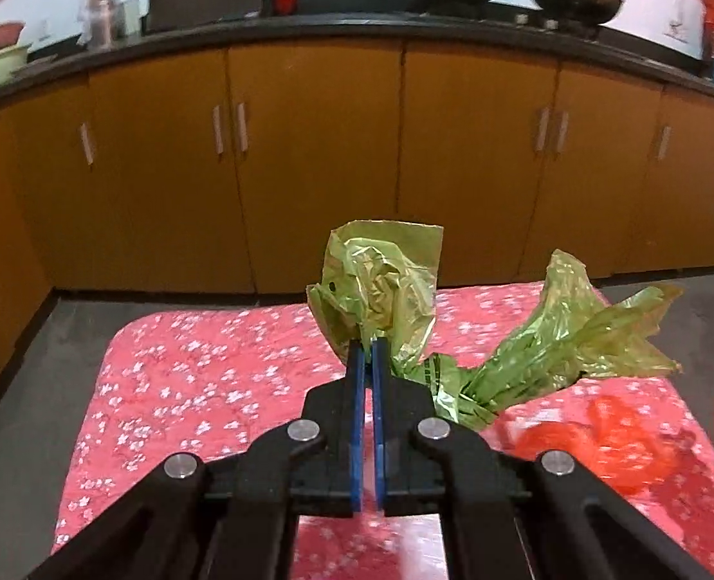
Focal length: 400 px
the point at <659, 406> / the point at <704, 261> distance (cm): 141.2
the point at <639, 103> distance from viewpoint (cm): 77.5
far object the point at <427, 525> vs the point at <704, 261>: point at <704, 261>
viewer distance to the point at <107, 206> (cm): 90.5
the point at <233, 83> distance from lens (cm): 74.5
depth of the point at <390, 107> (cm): 79.8
